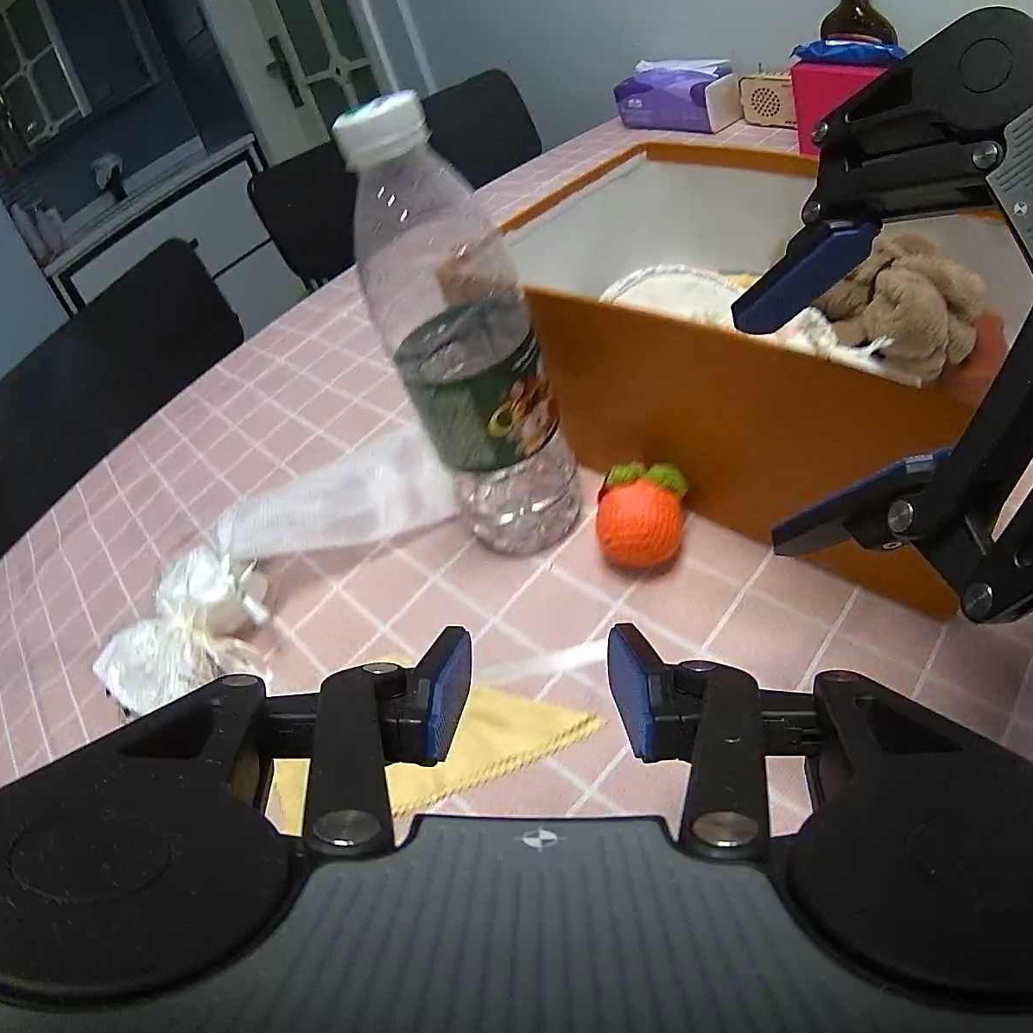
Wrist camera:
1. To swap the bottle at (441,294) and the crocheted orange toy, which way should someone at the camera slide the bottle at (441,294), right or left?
Right
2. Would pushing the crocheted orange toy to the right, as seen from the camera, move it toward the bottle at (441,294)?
No
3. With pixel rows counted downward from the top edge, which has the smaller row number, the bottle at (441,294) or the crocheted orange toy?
The bottle
